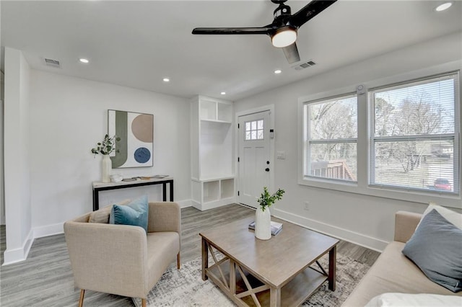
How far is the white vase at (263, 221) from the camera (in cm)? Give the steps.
Endpoints: (260, 207), (262, 240)
Real size: about 29.8 cm
Apparent size = sqrt((262 - 260)^2 + (240 - 207)^2) = 33 px
Focal length: about 200 px
Distance = focal length * real size / apparent size = 200 * 29.8 / 33 = 180.6 cm
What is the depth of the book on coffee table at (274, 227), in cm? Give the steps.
Endpoints: (250, 222), (280, 230)
Real size: about 31.2 cm
Apparent size = sqrt((280 - 250)^2 + (230 - 222)^2) = 31 px
Distance = focal length * real size / apparent size = 200 * 31.2 / 31 = 201.3 cm
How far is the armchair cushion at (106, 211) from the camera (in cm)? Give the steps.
Endpoints: (88, 217), (129, 201)
Real size: about 37.0 cm
Apparent size = sqrt((129 - 88)^2 + (217 - 201)^2) = 44 px
Distance = focal length * real size / apparent size = 200 * 37.0 / 44 = 168.2 cm
